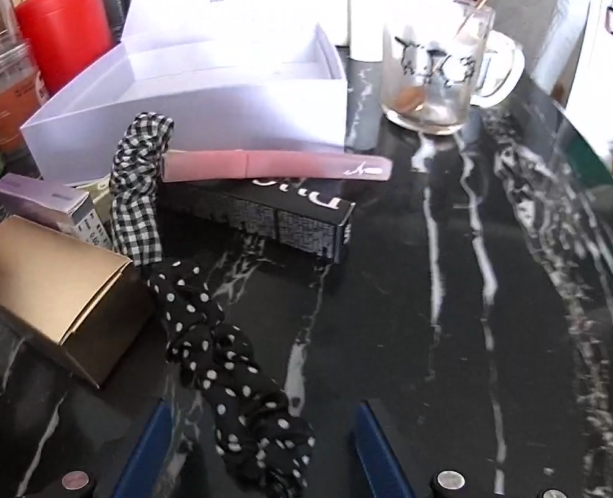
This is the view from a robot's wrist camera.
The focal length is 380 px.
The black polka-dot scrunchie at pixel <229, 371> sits 12.7 cm from the camera.
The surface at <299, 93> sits 20.9 cm from the camera.
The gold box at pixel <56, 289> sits 12.2 cm from the camera.
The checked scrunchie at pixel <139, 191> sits 16.5 cm from the camera.
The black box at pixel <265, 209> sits 17.7 cm from the camera.
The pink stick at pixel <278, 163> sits 19.1 cm from the camera.
